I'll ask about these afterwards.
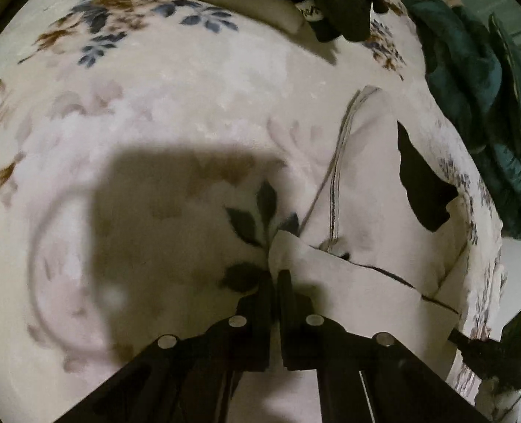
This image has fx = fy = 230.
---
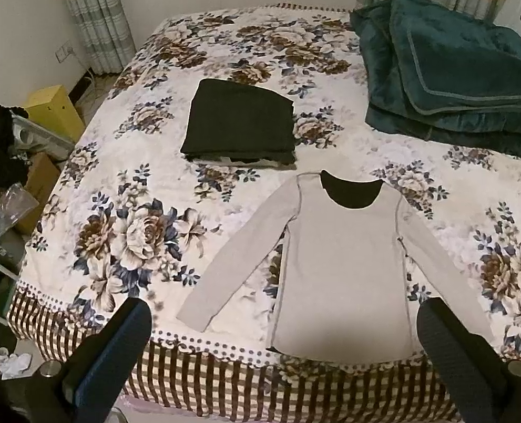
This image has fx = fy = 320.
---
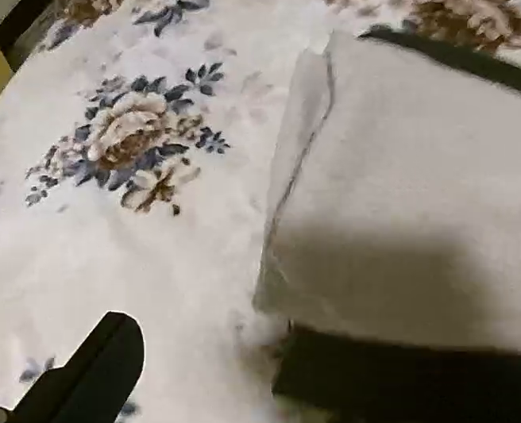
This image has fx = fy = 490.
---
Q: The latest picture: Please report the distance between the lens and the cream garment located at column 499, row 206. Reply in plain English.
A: The z-distance from the camera to the cream garment located at column 499, row 206 is 220 millimetres.
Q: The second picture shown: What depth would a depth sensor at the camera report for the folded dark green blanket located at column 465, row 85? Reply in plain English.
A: The z-distance from the camera to the folded dark green blanket located at column 465, row 85 is 714 millimetres.
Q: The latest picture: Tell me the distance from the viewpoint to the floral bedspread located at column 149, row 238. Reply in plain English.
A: Relative to the camera, the floral bedspread located at column 149, row 238 sits at a depth of 403 millimetres.
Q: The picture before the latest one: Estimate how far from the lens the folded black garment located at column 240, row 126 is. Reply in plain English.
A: The camera is separated from the folded black garment located at column 240, row 126 by 800 millimetres.
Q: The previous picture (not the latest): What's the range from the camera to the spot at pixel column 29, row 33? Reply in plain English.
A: The distance from the camera to the spot at pixel column 29, row 33 comes out to 1290 millimetres.
